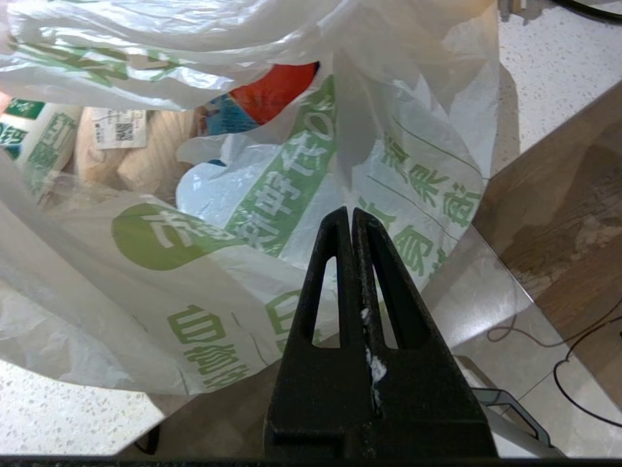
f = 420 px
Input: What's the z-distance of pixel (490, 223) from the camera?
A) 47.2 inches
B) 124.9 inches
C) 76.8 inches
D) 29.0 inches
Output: A)
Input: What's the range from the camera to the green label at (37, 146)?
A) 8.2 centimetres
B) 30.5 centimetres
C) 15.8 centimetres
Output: B)
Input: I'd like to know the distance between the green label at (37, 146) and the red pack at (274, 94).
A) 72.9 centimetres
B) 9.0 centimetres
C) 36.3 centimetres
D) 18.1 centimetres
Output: D)
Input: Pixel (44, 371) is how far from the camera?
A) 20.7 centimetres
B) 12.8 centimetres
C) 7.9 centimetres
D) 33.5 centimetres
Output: A)
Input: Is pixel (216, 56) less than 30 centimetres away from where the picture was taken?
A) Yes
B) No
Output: A)
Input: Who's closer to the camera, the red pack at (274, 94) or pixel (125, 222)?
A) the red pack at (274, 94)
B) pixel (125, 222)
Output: B)
